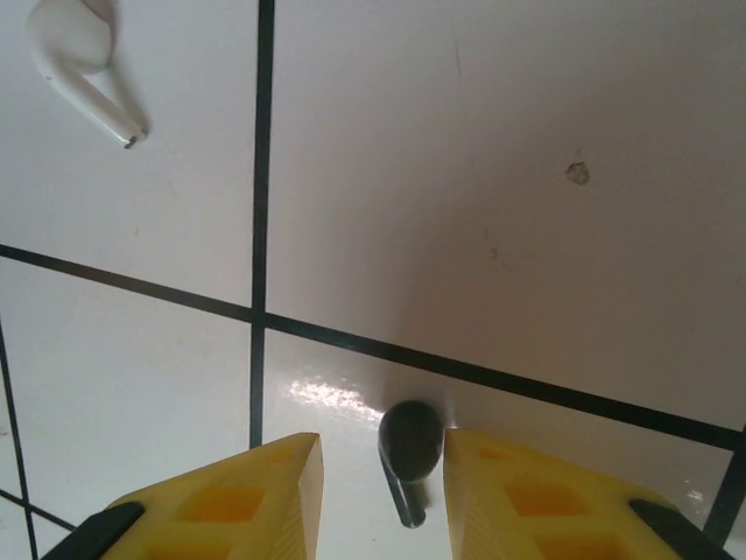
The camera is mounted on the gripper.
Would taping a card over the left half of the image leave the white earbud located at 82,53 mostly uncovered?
no
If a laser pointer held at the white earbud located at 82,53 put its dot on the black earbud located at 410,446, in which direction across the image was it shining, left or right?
right
